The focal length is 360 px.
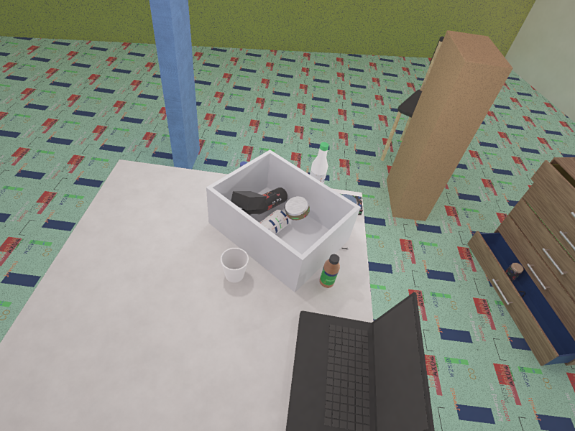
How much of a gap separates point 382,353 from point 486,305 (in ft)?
4.613

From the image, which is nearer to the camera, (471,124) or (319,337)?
(319,337)

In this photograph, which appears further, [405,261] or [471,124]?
[405,261]

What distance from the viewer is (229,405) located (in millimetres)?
893

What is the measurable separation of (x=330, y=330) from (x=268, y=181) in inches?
24.64

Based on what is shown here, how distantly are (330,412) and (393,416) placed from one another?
0.152 m

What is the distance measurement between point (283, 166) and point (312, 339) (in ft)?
1.981

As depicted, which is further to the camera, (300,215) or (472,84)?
(472,84)

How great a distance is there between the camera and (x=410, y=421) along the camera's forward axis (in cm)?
78.2

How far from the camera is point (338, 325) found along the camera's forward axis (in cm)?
105.7

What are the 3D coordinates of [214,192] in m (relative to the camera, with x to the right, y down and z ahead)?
(-0.230, -0.074, 1.151)

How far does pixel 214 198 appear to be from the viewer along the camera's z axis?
1164 mm

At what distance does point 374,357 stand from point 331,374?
0.131 m

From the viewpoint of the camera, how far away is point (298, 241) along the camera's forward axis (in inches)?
49.99

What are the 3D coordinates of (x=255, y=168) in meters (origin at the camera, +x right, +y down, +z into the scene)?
(-0.114, -0.168, 1.301)

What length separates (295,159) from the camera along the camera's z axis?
9.127 feet

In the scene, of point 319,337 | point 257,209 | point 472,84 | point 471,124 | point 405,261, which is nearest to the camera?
point 319,337

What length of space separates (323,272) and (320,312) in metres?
0.118

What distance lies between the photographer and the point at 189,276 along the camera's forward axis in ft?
3.704

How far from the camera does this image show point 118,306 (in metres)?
1.036

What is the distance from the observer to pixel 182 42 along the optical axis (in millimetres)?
2004

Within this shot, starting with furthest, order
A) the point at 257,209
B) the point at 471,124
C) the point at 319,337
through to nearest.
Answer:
the point at 471,124
the point at 257,209
the point at 319,337

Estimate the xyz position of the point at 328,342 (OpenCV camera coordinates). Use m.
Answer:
(0.116, 0.355, 1.019)
